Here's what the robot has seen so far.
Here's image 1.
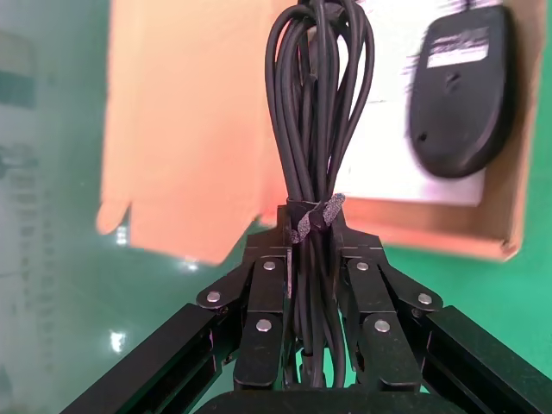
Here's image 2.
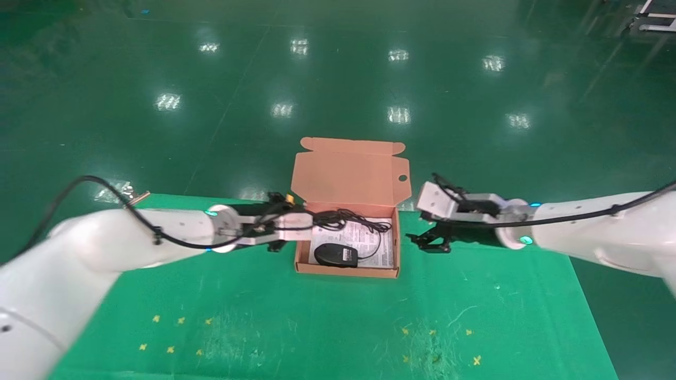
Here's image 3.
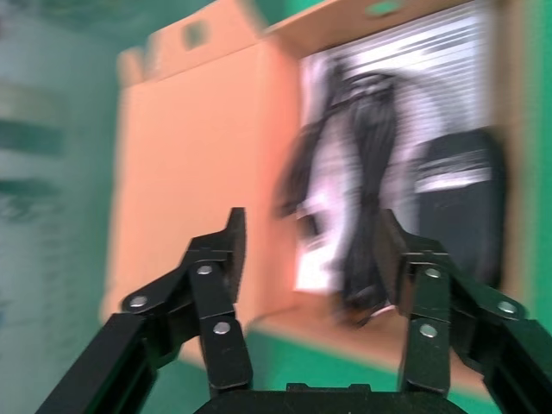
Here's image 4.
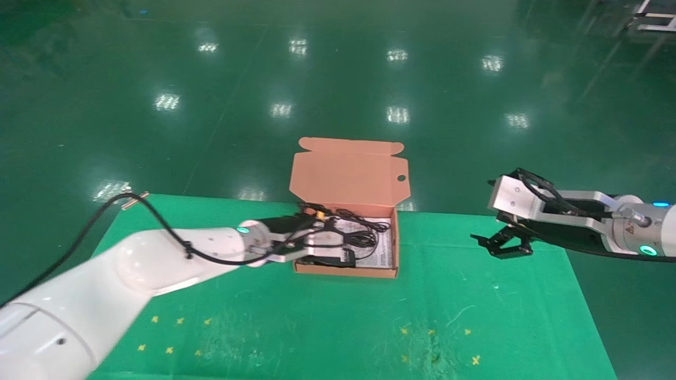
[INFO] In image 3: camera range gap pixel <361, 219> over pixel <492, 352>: 0.18 m.
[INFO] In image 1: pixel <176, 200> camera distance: 0.36 m.
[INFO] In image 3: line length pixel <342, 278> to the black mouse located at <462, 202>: 0.11 m.
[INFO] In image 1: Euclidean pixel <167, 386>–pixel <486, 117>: 0.21 m.
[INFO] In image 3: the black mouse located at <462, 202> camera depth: 0.22 m.
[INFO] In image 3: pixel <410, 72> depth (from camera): 0.26 m.
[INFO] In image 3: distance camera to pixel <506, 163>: 0.22 m.
